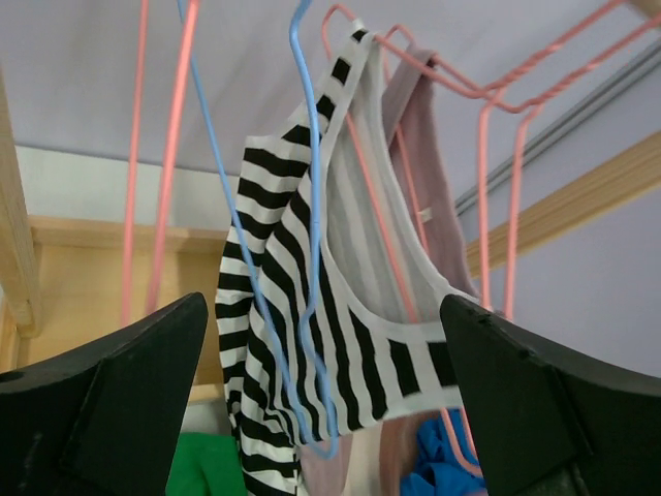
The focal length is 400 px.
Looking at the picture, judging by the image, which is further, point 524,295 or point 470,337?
point 524,295

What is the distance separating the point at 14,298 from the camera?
1.168 feet

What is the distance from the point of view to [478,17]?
54.5 cm

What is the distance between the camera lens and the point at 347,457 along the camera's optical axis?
580 millimetres

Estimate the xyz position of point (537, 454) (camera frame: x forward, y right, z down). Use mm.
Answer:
(82, 43, 42)

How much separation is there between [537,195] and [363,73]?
66.4 cm

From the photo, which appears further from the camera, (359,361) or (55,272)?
(55,272)

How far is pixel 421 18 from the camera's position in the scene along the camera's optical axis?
52.8 centimetres

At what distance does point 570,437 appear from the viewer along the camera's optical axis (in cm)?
7.1

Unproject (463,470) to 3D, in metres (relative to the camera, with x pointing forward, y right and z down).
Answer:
(0.580, 0.191, 0.318)

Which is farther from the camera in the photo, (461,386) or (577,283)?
(577,283)

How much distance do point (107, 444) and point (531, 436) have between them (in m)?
0.09

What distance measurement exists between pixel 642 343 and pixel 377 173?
65.3 cm

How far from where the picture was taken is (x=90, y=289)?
0.52m

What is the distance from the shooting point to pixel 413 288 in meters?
0.29

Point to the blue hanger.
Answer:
(315, 207)

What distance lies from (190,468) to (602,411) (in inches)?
20.11

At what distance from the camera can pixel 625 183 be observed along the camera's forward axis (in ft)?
1.32
